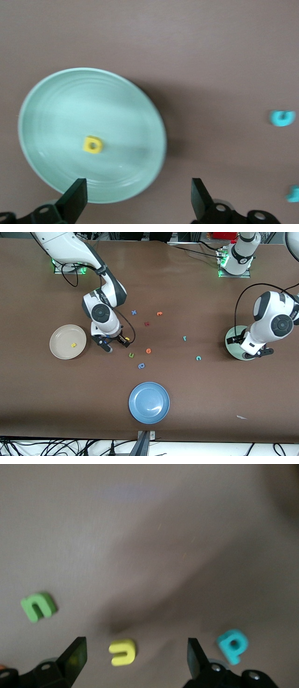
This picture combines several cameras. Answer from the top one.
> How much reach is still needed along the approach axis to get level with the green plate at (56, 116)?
The green plate at (56, 116) is 9.6 centimetres ahead.
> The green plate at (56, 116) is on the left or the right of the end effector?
It's left for the green plate at (56, 116).
